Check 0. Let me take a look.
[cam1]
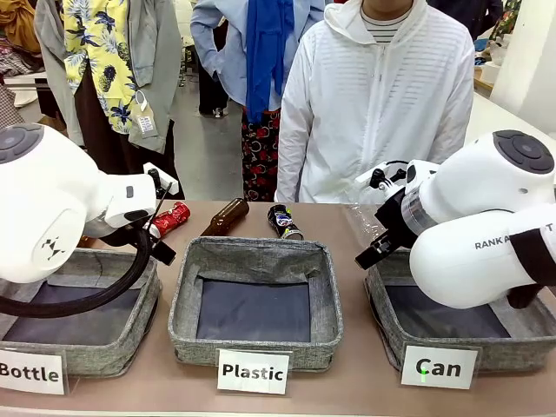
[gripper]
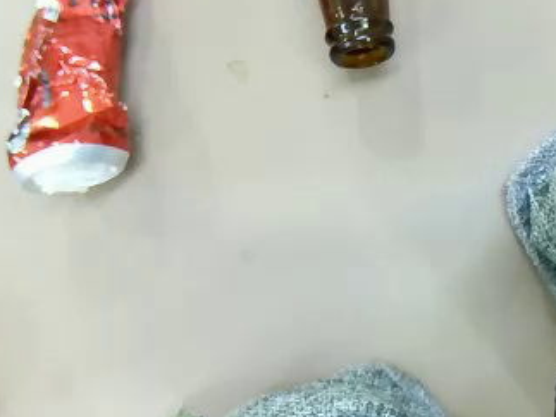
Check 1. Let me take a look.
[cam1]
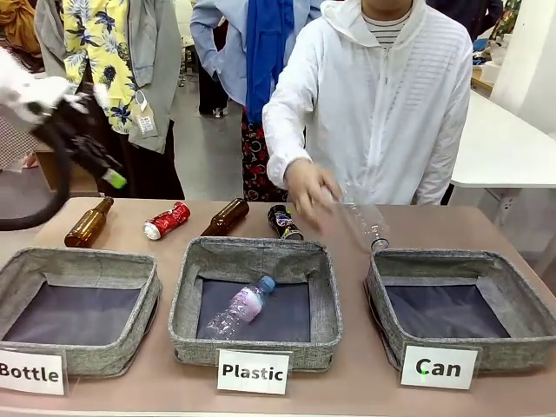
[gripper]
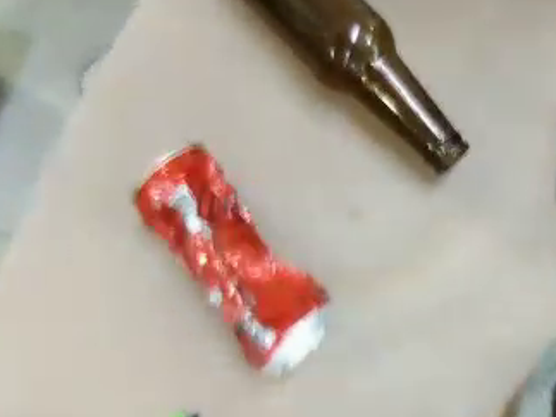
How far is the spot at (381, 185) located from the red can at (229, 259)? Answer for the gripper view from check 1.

106 mm

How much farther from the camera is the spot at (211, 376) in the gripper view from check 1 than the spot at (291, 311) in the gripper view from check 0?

86 mm

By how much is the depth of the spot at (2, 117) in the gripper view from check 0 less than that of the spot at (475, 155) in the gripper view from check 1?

53 mm

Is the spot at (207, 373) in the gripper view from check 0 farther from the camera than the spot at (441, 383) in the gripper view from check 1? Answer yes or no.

No

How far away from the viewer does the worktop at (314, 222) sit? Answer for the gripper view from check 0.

260 mm

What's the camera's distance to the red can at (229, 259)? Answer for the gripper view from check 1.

322 mm

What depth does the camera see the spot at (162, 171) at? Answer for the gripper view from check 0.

283 mm

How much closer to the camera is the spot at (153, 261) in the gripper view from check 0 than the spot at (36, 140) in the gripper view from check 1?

1128 mm

